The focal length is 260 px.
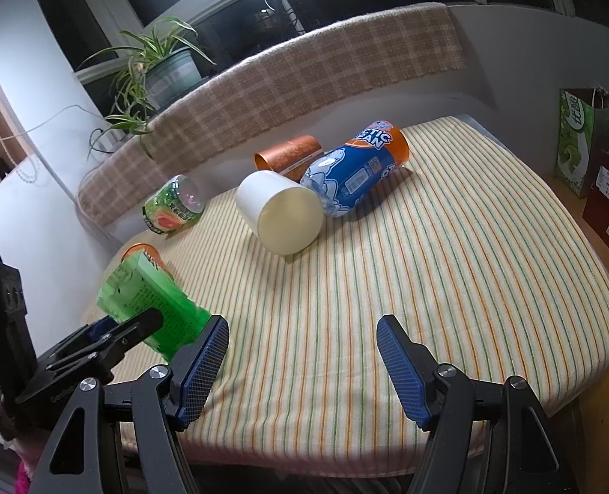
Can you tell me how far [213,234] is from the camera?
0.38m

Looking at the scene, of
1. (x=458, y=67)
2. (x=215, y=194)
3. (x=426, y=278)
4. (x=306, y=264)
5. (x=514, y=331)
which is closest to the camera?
(x=514, y=331)

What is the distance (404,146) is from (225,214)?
28.4 centimetres

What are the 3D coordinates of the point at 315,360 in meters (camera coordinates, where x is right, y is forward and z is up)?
(0.009, 0.191, -0.088)

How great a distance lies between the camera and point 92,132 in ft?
1.87

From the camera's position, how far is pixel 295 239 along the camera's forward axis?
10.63 inches

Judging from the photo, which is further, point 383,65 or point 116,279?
point 383,65

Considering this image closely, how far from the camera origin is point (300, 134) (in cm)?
43.4

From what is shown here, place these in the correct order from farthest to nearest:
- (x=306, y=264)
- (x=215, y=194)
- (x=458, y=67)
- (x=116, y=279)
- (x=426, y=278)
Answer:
(x=215, y=194), (x=458, y=67), (x=306, y=264), (x=426, y=278), (x=116, y=279)

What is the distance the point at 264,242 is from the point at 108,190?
50.9 centimetres

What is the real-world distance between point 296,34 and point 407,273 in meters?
1.14

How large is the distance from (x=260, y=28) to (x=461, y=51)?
93.0cm

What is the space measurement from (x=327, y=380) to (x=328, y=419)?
1.20 inches

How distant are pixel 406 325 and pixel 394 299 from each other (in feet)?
0.08

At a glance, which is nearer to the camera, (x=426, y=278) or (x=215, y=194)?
(x=426, y=278)

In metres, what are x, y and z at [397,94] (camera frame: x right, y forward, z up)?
(0.158, 0.374, 0.260)

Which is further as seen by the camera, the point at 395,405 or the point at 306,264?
the point at 306,264

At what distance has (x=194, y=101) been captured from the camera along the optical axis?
1.247 ft

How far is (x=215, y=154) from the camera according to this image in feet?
1.50

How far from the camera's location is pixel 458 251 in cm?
19.9

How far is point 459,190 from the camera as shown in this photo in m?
0.24

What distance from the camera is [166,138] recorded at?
425 mm

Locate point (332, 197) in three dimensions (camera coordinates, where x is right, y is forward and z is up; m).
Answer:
(0.028, 0.254, 0.048)
